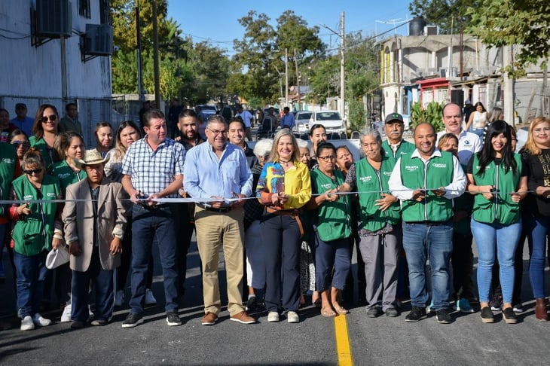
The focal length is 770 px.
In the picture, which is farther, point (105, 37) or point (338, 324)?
point (105, 37)

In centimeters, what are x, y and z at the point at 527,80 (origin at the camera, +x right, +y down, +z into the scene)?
(1136, -462, 3462)

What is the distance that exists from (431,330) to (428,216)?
1099mm

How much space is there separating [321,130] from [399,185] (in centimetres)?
223

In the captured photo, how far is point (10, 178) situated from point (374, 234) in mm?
3808

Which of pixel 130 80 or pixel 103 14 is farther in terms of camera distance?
pixel 130 80

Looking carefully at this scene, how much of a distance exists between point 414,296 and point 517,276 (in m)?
1.11

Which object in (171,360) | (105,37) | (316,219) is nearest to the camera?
(171,360)

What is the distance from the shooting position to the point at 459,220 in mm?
8094

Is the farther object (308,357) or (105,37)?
(105,37)

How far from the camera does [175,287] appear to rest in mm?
7840

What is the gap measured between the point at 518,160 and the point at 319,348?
9.03 ft

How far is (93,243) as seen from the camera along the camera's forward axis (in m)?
7.68

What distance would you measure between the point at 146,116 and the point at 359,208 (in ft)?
7.92

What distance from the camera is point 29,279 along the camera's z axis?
7.66 m

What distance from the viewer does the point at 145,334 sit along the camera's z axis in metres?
7.37

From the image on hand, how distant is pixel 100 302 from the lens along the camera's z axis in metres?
7.78

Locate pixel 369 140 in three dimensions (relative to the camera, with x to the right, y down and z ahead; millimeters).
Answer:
(968, -436, 7887)

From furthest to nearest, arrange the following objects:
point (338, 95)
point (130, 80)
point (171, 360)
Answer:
1. point (338, 95)
2. point (130, 80)
3. point (171, 360)

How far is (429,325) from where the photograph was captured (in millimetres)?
7594

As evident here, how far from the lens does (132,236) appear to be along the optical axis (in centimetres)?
788

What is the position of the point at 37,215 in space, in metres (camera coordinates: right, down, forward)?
(-2.37, 0.32, 7.70)

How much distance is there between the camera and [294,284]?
310 inches
